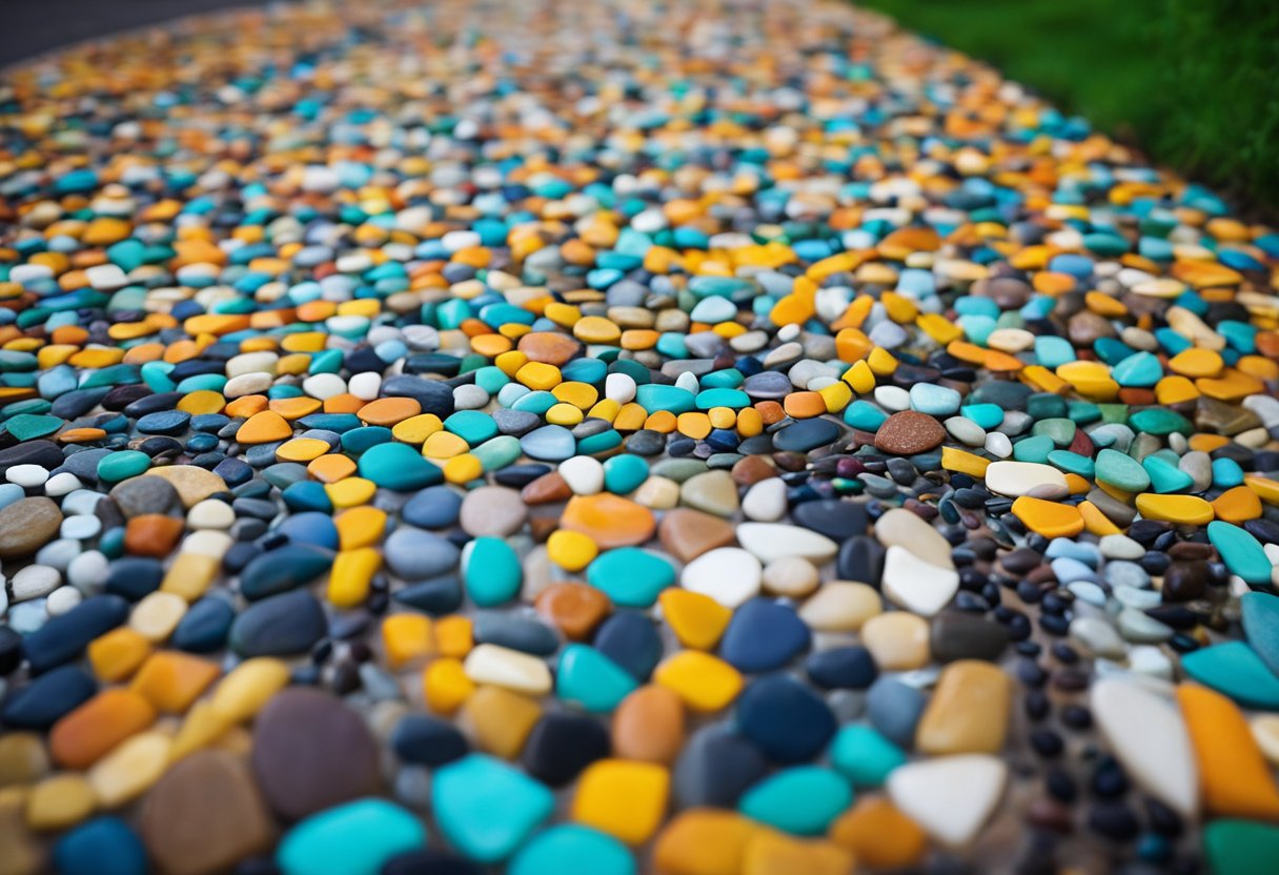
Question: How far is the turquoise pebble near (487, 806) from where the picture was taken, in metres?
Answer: 0.337

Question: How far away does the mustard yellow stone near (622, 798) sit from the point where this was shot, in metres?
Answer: 0.340

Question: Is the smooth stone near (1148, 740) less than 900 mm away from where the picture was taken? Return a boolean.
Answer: true

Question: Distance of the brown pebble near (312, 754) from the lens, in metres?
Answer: 0.347

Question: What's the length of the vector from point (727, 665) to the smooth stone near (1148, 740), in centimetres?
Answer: 13.7

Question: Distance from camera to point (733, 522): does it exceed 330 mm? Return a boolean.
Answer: true

